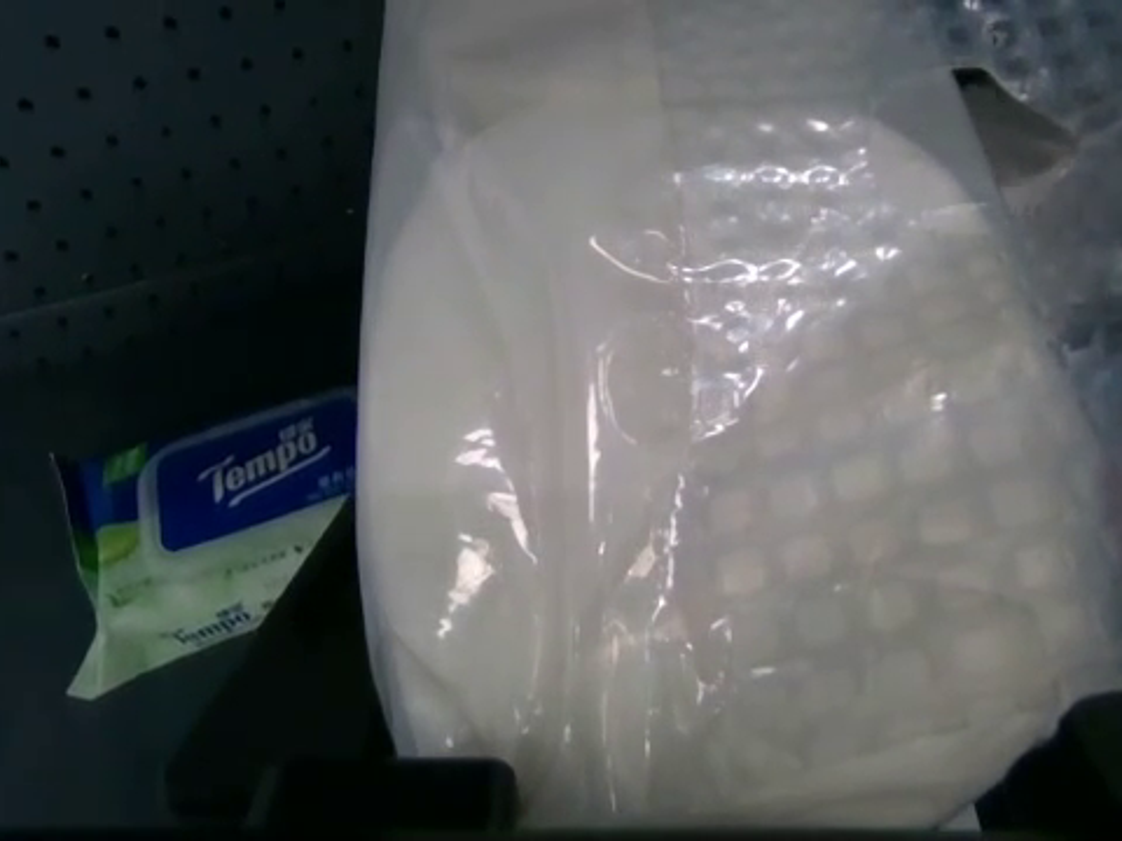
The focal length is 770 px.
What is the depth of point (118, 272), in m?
0.425
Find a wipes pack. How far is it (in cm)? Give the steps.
Pixel: (204, 512)
Opposite edges: (184, 441), (234, 633)
Span in pixels = √((234 − 184)² + (633 − 441)²) = 198 px
Actual span ≈ 9.3 cm
Distance = focal length × actual span / span in pixels = 770 × 9.3 / 198 = 36.2 cm
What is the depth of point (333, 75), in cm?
39.1
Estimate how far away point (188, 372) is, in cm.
44.5
